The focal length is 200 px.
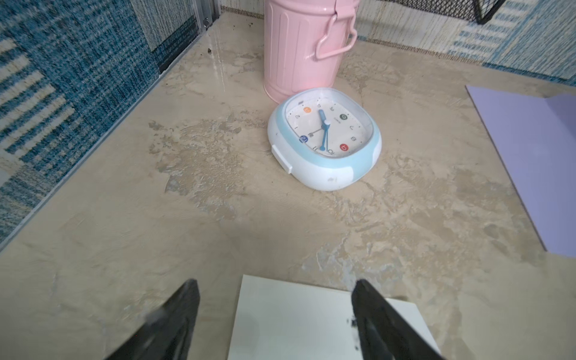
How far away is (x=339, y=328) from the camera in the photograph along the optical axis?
5.41 inches

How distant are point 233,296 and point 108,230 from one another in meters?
0.113

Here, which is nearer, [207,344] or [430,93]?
[207,344]

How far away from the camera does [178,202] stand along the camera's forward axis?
17.7 centimetres

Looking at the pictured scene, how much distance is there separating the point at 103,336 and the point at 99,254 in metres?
0.053

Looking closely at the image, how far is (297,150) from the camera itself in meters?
0.171

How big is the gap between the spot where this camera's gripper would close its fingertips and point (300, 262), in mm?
66

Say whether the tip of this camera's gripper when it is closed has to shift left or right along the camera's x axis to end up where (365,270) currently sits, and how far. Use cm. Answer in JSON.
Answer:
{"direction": "right", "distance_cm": 6.8}

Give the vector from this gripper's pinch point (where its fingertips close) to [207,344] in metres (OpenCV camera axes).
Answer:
(-0.046, 0.052, 0.034)

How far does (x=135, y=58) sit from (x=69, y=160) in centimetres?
16.6

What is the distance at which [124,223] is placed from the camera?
0.166 metres

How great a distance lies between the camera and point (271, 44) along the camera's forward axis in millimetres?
205

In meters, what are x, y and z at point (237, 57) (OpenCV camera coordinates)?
(-0.060, -0.161, 0.296)

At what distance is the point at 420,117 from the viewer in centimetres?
25.2

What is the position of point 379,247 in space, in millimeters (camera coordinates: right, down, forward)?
(84, 57, 167)

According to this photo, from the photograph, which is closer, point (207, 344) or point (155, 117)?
point (207, 344)

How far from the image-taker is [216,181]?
190 mm

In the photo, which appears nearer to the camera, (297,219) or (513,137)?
(297,219)

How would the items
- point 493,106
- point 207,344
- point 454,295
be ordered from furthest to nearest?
point 493,106 → point 454,295 → point 207,344

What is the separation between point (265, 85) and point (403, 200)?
0.195 metres

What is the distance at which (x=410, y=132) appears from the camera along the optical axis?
0.781 feet

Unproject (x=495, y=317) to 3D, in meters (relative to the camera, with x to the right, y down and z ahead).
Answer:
(0.158, 0.098, 0.147)

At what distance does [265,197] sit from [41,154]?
0.248 m

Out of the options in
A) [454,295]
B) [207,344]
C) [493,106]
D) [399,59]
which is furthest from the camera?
[399,59]

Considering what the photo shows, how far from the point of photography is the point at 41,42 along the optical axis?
0.201 m

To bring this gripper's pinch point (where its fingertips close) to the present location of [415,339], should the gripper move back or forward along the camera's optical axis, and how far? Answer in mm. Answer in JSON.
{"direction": "back", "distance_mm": 29}

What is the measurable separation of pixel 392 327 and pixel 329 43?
203mm
